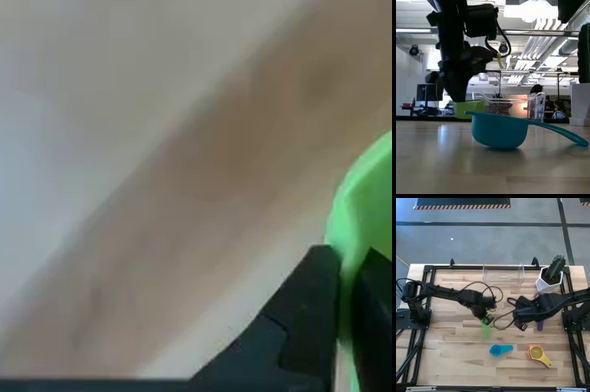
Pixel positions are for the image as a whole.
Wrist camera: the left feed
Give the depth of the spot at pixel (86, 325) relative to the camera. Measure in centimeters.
About 16.3 centimeters from the camera.
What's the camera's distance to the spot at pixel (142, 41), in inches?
Approximately 5.5 inches.
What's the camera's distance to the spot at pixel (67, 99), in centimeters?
Approximately 14.4 centimeters.
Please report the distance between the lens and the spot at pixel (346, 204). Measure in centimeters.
Looks like 10.3 centimeters.
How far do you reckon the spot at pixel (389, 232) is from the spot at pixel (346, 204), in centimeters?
The distance is about 1.6 centimeters.
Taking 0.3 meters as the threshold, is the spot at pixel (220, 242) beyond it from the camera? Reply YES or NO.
NO
